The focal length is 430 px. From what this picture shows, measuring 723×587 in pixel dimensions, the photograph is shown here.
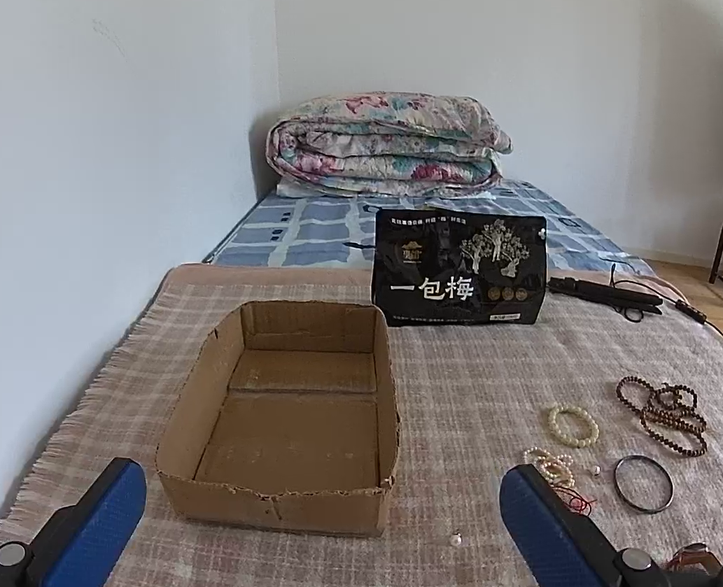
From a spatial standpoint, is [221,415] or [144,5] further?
[144,5]

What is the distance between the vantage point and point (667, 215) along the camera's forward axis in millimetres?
1781

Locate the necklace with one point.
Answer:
(665,415)

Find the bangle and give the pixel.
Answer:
[644,485]

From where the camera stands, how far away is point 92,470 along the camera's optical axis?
31.4cm

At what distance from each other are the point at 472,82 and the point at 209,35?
3.731ft

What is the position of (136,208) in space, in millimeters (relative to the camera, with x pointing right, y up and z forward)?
(-333, 136, 579)

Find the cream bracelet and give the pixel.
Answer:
(571, 425)

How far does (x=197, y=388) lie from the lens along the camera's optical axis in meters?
0.360

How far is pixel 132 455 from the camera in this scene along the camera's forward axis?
1.102ft

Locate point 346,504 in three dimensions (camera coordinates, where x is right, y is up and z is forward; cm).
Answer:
(-0.7, -13.5, 25.3)

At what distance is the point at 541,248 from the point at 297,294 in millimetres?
359

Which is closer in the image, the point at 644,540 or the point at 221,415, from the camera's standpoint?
the point at 644,540

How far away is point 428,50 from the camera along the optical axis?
1.532 metres

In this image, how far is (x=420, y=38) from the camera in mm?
1510

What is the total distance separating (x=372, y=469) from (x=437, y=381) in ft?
0.490

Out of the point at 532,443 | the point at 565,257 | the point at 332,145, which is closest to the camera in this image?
the point at 532,443

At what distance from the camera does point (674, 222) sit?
5.888 feet

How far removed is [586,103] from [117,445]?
6.647 feet

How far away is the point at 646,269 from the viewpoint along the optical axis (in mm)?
849

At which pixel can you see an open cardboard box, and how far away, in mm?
(288, 418), 392 mm
